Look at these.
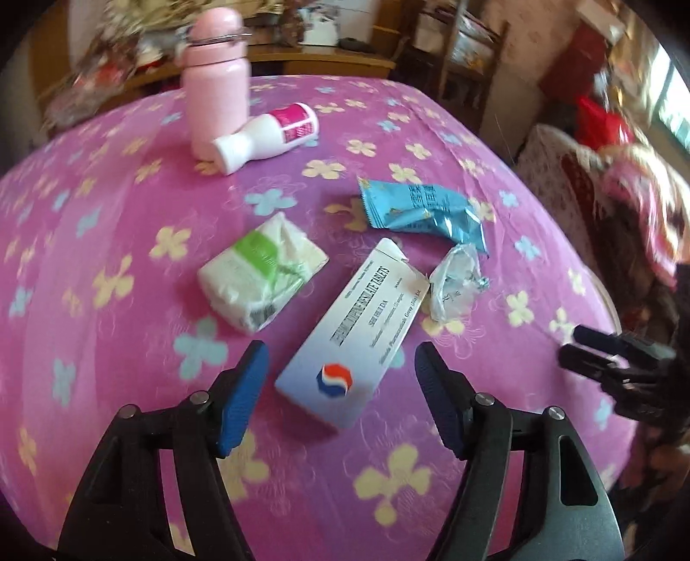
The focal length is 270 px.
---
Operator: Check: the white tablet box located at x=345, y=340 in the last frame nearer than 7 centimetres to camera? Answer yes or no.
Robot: No.
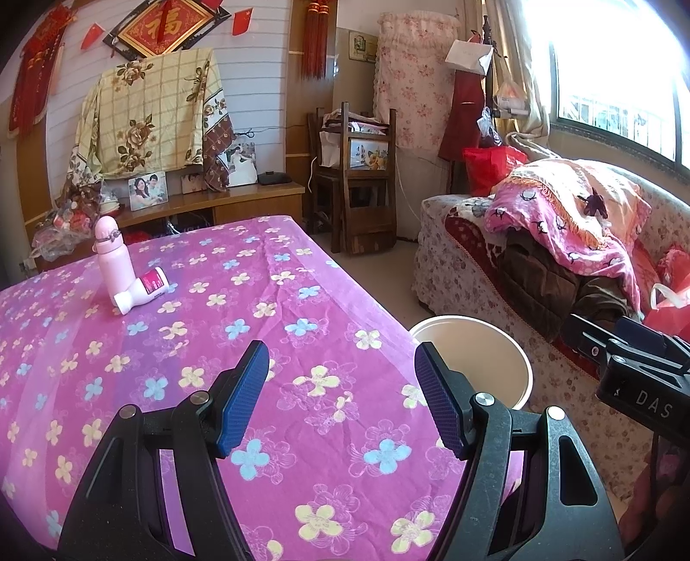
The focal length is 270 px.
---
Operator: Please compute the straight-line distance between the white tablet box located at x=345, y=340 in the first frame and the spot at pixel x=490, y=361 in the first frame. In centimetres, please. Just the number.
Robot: 11.5
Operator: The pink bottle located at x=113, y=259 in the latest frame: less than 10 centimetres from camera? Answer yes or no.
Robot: No.
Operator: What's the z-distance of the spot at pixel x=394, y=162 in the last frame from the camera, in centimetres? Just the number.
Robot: 151.4
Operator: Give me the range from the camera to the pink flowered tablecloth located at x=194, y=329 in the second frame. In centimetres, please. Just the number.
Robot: 35.2
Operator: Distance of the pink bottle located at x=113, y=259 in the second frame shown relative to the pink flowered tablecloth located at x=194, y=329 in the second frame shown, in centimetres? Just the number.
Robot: 21.1
